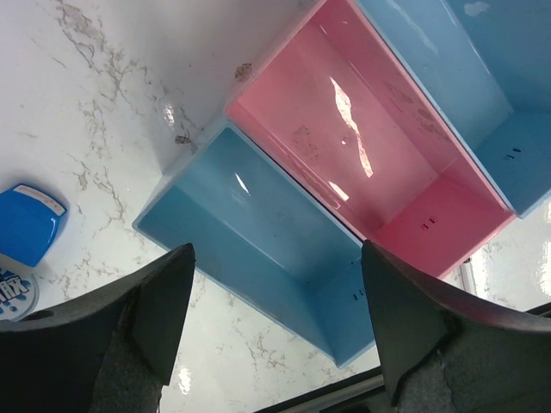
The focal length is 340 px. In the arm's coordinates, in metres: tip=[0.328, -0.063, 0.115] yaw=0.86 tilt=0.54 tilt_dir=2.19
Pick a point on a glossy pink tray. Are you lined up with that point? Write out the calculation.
Glossy pink tray: pixel (333, 107)
Where the gripper would land: (258, 183)
Gap right in the picture ≈ 0.054 m
Gap up in the picture ≈ 0.052 m
Picture right, in the arm's axes = (cos(yaw), sin(yaw)) = (cos(0.86), sin(0.86)) = (0.652, 0.758)
Picture up, in the arm's axes = (-sin(yaw), cos(yaw)) = (-0.758, 0.652)
Move = gap right × picture right + gap up × picture up = 0.054 × (0.652, 0.758) + 0.052 × (-0.758, 0.652) = (-0.004, 0.075) m
Target = tip + move = (0.328, -0.063) + (-0.004, 0.075) = (0.324, 0.012) m
Distance to move = √((-0.004)² + 0.075²) = 0.075 m
Lined up (within 0.02 m)? 0.075 ≥ 0.02, so no
